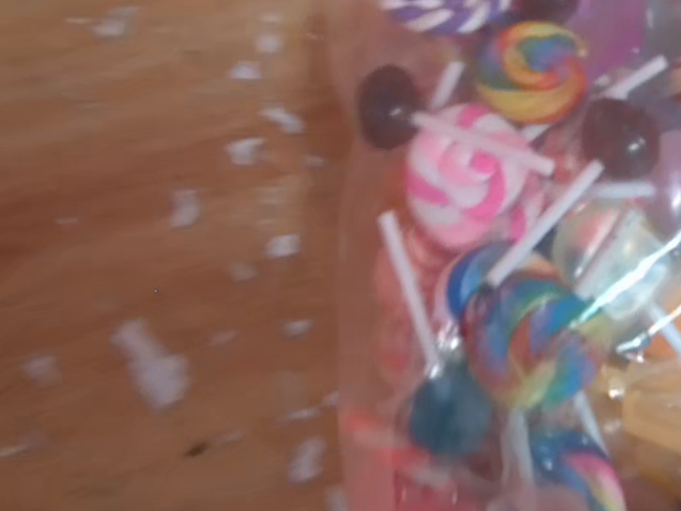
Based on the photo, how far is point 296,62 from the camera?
0.498 ft

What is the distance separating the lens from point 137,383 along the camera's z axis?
6.17 inches

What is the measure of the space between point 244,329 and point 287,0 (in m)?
0.071

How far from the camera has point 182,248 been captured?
0.156 m

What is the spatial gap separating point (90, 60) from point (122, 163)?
2.4 centimetres

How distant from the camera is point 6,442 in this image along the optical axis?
16.2 centimetres

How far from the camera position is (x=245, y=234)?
153 mm

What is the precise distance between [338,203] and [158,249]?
4.2 cm

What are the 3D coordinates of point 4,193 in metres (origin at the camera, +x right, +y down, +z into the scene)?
(-0.073, -0.014, 0.164)

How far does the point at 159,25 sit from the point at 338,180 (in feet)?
0.178

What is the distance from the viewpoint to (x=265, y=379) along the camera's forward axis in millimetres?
151

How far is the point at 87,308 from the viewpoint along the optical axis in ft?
0.523

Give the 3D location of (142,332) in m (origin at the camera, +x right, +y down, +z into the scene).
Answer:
(-0.042, 0.015, 0.157)

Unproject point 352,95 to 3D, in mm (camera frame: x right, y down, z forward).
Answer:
(4, -35, 147)

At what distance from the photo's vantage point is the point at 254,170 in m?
0.153

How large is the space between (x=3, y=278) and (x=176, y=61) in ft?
0.194

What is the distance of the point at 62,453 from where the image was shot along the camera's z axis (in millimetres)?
159
